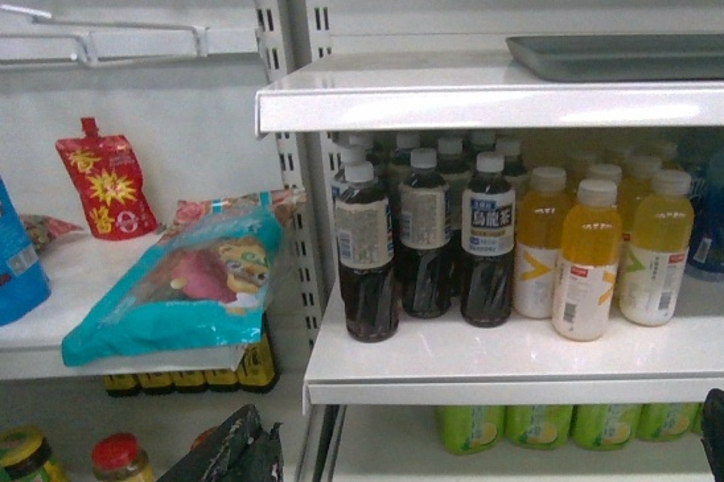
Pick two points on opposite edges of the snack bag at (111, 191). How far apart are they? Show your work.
Physical size: about 17.6 cm
Edge pixels: (81, 118), (131, 237)
Size in pixels = sqrt((131 - 81)^2 + (237 - 118)^2) = 129 px
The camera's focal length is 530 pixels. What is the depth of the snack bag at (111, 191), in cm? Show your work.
Distance = focal length * physical size / size in pixels = 530 * 17.6 / 129 = 72.3 cm
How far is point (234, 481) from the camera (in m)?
0.09
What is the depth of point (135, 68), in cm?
74.5
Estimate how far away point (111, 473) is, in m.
0.70
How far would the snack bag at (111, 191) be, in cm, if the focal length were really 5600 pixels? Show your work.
Distance = focal length * physical size / size in pixels = 5600 * 17.6 / 129 = 764.0 cm
